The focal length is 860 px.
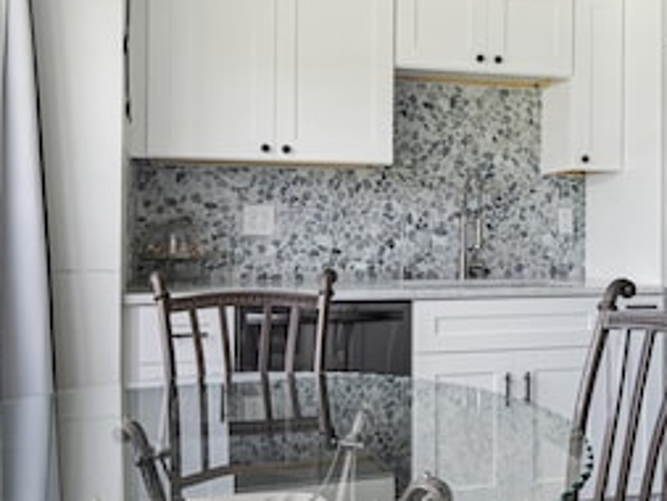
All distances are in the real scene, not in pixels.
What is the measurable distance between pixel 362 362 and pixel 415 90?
4.38ft

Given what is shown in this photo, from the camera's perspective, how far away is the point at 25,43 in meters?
2.74

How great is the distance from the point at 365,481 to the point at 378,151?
2134 millimetres

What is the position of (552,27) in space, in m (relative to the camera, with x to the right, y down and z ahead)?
(0.92, -0.93, 3.59)

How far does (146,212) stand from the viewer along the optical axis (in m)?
3.58

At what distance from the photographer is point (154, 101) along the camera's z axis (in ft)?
10.7

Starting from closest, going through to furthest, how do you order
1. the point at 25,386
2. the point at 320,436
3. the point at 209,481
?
the point at 209,481, the point at 320,436, the point at 25,386

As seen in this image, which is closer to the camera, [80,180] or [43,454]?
[43,454]

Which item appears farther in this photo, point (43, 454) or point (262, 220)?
point (262, 220)

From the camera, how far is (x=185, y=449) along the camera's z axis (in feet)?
5.67

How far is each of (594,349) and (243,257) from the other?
2.02m

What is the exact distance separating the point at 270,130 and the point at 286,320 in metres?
0.77

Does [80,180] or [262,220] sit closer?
[80,180]

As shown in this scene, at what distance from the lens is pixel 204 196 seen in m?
3.62

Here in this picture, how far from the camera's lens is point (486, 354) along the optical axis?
325 cm

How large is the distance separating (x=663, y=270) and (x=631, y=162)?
1.66 ft

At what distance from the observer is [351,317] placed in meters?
3.12

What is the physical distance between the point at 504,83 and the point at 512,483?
9.06 ft

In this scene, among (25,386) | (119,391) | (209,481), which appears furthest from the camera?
(25,386)

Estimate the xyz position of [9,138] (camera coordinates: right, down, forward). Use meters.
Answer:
(-0.98, -0.34, 2.74)

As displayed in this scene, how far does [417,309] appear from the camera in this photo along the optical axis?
3.18 meters

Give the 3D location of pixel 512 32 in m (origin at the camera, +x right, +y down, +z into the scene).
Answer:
(0.75, -0.90, 3.56)

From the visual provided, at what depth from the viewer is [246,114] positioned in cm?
334
